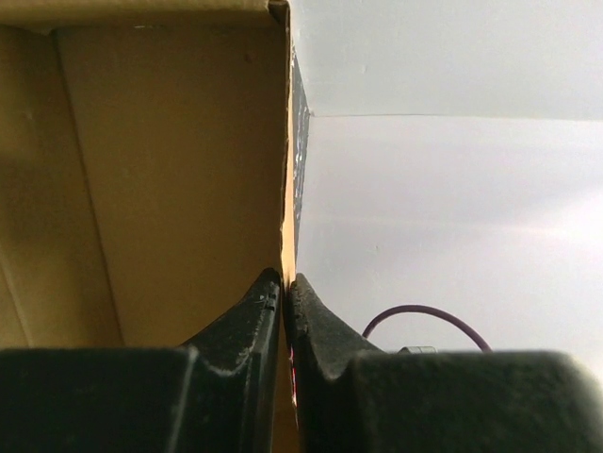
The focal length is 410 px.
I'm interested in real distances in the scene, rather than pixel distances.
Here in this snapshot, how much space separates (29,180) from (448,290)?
76.3 cm

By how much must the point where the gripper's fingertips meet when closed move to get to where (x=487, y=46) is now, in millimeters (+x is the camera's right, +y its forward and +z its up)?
(307, 513, 308)

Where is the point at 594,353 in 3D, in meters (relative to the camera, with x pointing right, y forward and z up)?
(0.521, 0.732, -0.226)

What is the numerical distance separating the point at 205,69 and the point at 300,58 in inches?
23.96

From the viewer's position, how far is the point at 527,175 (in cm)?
82.5

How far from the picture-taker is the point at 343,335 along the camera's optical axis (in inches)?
3.45

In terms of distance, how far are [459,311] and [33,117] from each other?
30.49 inches

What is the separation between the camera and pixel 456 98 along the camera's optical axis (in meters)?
0.813

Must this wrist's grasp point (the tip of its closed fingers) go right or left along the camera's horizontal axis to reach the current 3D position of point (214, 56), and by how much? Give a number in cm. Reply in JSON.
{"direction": "left", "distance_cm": 2.5}

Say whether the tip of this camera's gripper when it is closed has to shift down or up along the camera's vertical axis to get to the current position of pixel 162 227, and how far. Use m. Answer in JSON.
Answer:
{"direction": "up", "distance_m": 0.019}

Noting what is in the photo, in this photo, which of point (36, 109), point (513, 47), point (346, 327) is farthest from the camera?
point (513, 47)

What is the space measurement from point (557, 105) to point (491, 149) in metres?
0.140

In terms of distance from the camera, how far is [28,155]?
13.8cm

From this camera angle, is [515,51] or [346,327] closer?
[346,327]

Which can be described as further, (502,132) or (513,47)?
(502,132)

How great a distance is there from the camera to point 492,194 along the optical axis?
32.43 inches

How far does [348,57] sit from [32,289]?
66.6 cm

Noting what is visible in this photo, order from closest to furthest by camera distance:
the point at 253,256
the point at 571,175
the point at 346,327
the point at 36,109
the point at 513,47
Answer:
1. the point at 346,327
2. the point at 36,109
3. the point at 253,256
4. the point at 513,47
5. the point at 571,175

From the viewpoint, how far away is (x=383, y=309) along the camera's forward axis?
793mm

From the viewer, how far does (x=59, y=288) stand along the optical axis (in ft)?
0.509

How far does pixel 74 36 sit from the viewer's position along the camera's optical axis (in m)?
0.146

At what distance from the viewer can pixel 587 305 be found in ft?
2.470

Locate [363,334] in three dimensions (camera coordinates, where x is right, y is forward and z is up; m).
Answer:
(0.118, 0.781, -0.206)

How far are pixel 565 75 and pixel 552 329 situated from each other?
45.2 centimetres

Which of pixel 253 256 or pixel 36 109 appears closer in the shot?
pixel 36 109

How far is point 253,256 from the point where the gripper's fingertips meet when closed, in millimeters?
30

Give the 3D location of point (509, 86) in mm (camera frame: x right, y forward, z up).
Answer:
(382, 759, 257)
